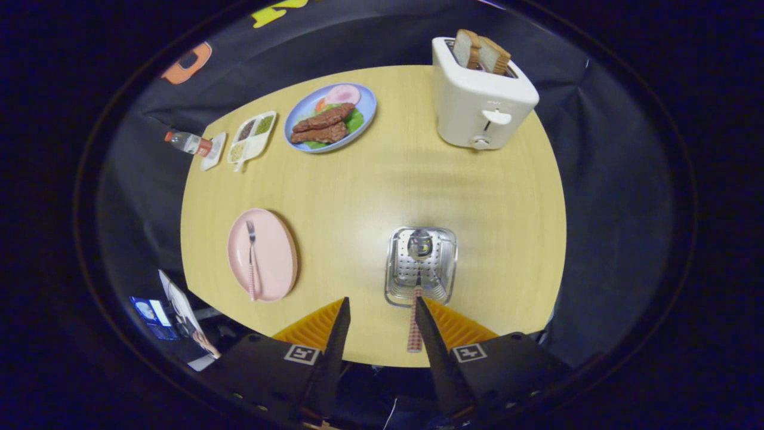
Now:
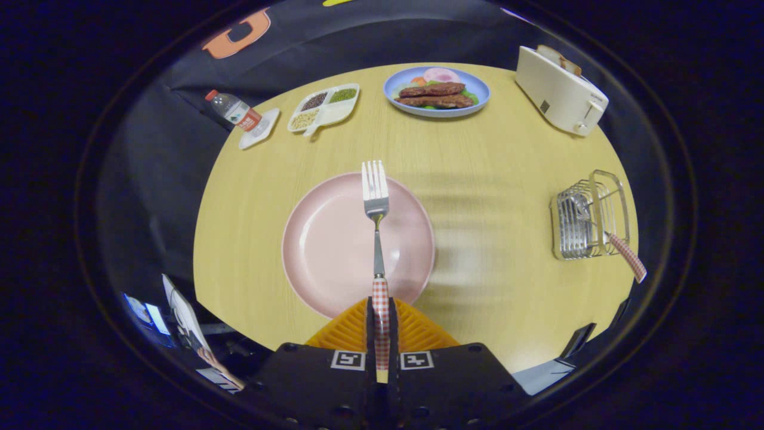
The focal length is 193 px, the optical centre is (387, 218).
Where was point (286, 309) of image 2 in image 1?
[238, 291]
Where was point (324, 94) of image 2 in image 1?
[253, 123]
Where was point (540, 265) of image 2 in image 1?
[384, 284]
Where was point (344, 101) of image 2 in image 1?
[262, 134]
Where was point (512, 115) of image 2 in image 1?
[399, 135]
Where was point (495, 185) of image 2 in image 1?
[348, 216]
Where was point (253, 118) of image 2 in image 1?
[206, 147]
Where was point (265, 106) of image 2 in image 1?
[218, 126]
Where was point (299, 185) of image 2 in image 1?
[236, 209]
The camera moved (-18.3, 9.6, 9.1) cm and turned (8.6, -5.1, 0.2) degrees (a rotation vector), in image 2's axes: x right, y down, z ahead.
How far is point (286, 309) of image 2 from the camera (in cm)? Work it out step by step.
Same point in image 1: (238, 291)
Lens distortion: too large to triangulate
Depth ≈ 24.2 cm
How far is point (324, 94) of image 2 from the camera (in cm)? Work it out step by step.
Same point in image 1: (253, 123)
Lens distortion: too large to triangulate
Depth ≈ 34.2 cm
